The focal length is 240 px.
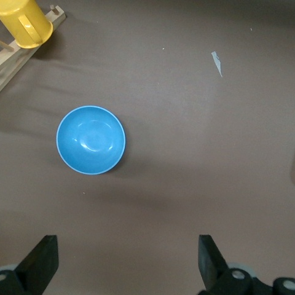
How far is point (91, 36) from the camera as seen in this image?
1.618 ft

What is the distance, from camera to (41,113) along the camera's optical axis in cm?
50.9

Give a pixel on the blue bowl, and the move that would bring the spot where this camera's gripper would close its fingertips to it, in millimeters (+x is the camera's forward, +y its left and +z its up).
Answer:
(90, 139), offset (337, 107, 80)

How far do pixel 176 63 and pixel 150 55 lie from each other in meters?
0.056

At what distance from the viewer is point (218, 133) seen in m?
0.515

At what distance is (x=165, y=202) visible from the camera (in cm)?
53.0

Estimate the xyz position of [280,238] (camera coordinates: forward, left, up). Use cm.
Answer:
(53.9, -30.3, -20.6)

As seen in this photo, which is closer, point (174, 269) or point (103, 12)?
point (103, 12)

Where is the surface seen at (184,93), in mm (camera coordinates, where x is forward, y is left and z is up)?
(506, -78, 115)

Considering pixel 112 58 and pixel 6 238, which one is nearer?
pixel 112 58

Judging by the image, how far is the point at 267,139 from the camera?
51.6 cm

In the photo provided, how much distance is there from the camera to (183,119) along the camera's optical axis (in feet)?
1.678

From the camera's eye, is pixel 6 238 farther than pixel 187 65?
Yes

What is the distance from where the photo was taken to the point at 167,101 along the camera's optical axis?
19.98 inches

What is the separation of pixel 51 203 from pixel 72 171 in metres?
0.087

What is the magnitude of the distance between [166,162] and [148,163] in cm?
3.9

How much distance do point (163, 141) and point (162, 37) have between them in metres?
0.216

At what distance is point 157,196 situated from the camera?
52.8 cm
